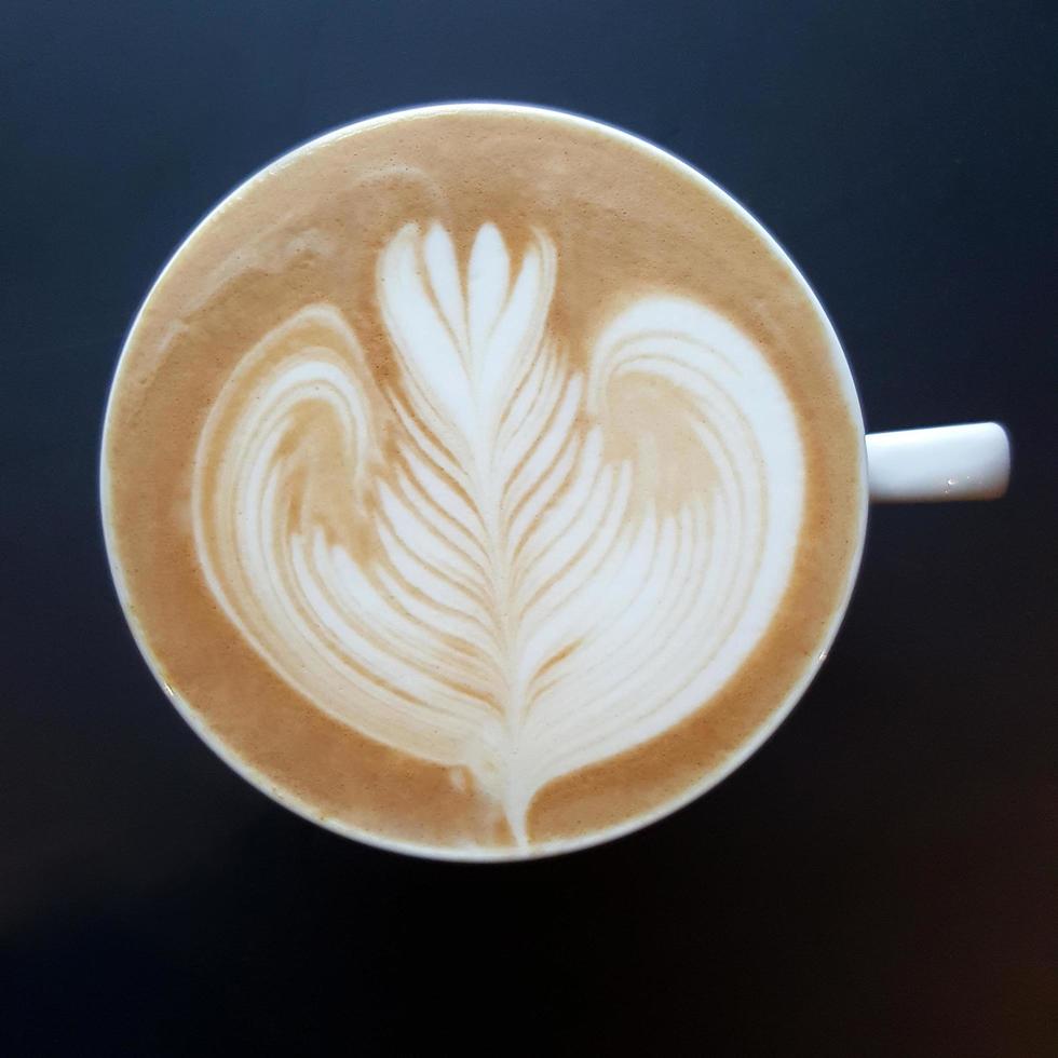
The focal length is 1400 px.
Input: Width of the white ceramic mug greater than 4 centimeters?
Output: yes
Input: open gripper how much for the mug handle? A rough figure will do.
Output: approximately 1 centimeter
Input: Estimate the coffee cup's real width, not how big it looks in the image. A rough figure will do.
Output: approximately 10 centimeters
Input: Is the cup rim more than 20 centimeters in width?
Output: no
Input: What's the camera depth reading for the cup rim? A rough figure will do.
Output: approximately 18 centimeters
